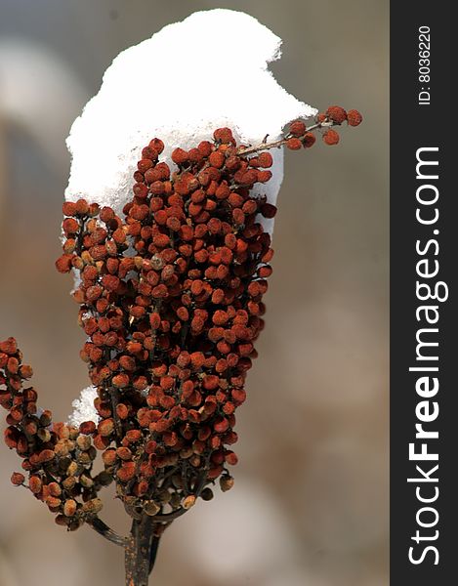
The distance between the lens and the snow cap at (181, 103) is 378 millimeters.
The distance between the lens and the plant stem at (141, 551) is 401 millimeters.
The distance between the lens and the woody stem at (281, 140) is 371 millimeters.
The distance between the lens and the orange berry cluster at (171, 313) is 370 millimeters.
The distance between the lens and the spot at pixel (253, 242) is 376 millimeters.
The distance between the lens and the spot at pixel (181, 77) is 381 millimeters.
